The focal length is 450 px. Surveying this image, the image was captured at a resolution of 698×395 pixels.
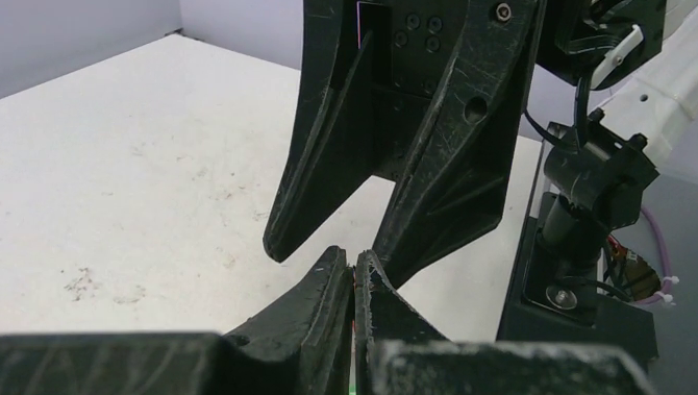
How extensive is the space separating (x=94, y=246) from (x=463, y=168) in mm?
393

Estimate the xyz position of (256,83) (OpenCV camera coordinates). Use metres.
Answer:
(-0.149, -0.185, 0.744)

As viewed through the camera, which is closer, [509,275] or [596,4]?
[596,4]

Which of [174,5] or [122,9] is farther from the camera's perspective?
[174,5]

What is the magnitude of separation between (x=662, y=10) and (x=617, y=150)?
0.14m

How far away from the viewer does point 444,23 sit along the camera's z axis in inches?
6.98

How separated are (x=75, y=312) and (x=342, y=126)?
1.037ft

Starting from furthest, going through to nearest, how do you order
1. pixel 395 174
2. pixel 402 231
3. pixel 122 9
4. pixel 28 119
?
pixel 122 9, pixel 28 119, pixel 395 174, pixel 402 231

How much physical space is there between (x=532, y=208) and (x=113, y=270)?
18.26 inches

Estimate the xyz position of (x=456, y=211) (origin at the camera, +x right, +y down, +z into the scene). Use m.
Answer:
(0.045, 0.006, 0.186)

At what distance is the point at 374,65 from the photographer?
0.20 meters

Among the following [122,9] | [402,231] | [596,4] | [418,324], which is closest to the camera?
[418,324]

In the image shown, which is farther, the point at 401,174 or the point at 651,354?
the point at 651,354

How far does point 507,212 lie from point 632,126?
0.19m

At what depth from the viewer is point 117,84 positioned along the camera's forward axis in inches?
27.30

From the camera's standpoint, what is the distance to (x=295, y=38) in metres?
0.83

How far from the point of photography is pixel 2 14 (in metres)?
0.63

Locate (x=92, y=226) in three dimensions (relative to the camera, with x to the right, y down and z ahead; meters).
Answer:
(-0.255, 0.029, 0.457)

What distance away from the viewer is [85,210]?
47.6cm

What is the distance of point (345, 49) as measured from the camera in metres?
0.19

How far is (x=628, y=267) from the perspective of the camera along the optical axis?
48.3 cm

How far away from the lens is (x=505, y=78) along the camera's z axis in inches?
6.08

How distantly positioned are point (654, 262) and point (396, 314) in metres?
0.53
